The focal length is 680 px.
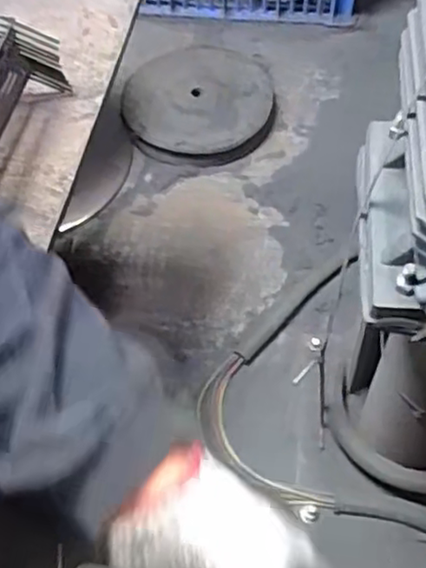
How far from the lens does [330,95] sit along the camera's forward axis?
4.524ft

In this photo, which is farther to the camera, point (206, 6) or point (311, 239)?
point (206, 6)

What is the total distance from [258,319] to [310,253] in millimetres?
152

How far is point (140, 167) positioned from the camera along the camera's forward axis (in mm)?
1253

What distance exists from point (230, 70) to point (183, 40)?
0.892 ft

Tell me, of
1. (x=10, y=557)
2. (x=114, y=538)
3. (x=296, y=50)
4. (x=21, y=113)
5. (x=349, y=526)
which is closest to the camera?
(x=114, y=538)

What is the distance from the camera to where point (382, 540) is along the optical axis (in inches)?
34.64

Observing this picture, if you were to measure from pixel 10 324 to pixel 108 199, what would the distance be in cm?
89.5

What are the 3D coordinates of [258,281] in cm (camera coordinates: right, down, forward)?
(7.7, -0.4, 113.8)

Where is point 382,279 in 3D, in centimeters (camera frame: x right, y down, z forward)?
(13.0, -0.3, 51.1)

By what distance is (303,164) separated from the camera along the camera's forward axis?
49.76 inches

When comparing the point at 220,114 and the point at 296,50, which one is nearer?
the point at 220,114

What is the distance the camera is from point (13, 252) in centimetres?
37.0

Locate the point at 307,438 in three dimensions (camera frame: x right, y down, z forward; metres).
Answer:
(0.136, 0.221, 0.962)

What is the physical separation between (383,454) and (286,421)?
0.151m

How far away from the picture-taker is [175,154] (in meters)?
1.256

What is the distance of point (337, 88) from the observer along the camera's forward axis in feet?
4.587

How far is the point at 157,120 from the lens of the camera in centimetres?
127.9

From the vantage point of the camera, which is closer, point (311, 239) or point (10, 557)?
point (10, 557)

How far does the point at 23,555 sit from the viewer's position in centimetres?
46.9

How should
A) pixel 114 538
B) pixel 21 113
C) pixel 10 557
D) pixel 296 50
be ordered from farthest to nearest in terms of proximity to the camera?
pixel 296 50 → pixel 21 113 → pixel 10 557 → pixel 114 538

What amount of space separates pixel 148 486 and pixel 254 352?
2.362 ft

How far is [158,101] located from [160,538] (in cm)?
108.5
